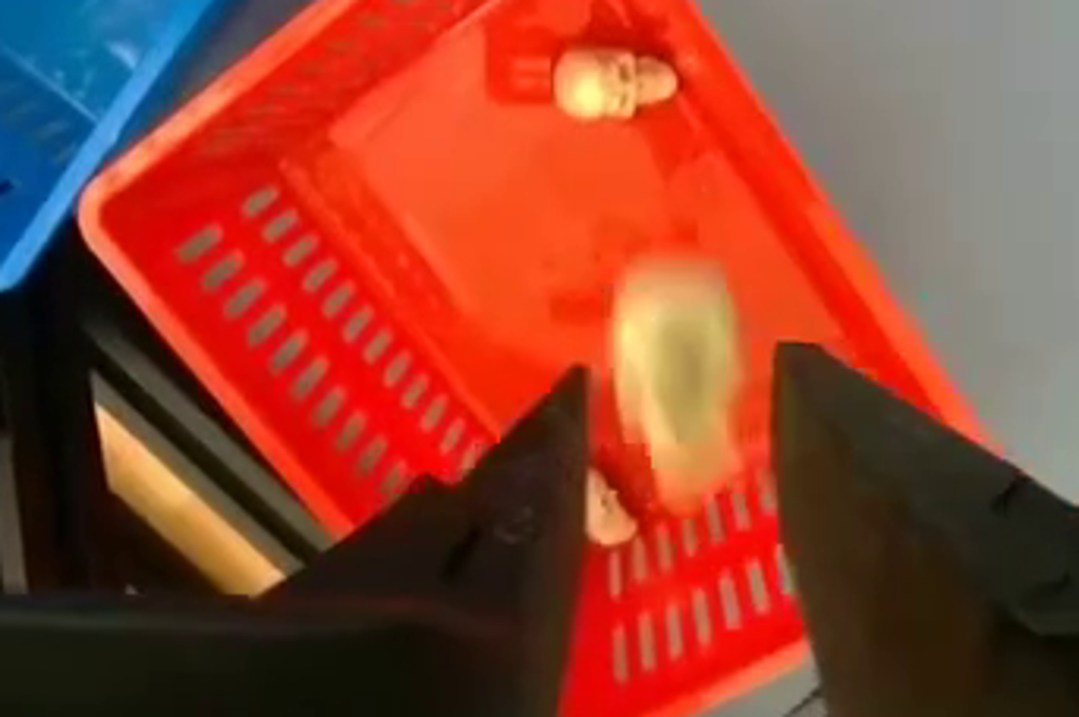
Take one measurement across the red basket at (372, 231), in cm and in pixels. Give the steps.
True size ≈ 11.6 cm
Edges: (325, 518), (786, 143)
Size in pixels = √((786 - 325)² + (518 - 143)²) = 594 px
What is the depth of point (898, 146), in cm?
22.6
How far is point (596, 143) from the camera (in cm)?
23.1
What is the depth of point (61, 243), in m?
0.224
